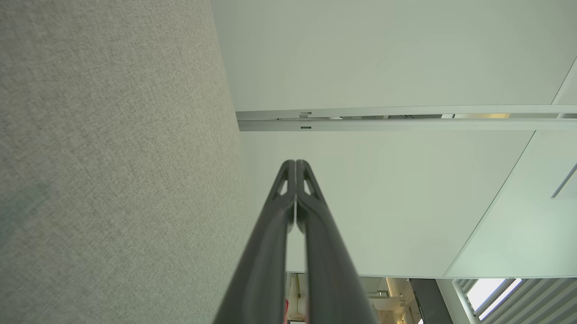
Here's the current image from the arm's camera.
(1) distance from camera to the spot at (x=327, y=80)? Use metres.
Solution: 0.653
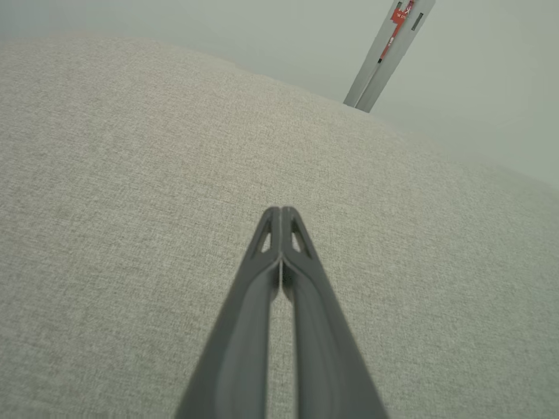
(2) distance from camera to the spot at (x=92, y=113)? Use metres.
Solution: 0.222
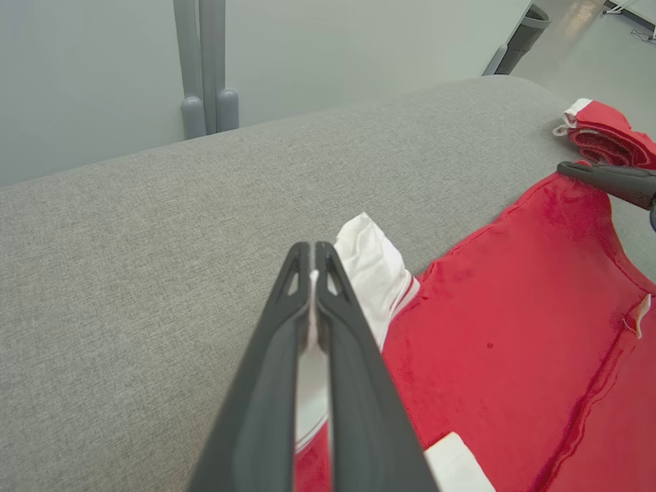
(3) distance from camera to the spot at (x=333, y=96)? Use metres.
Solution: 0.757
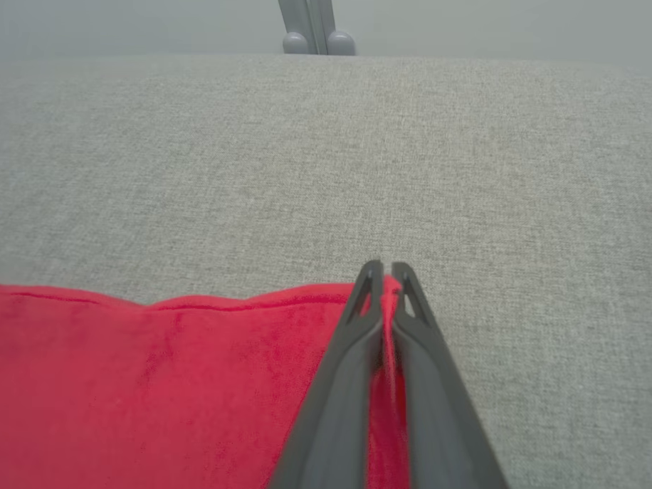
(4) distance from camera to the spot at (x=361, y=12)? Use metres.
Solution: 0.482
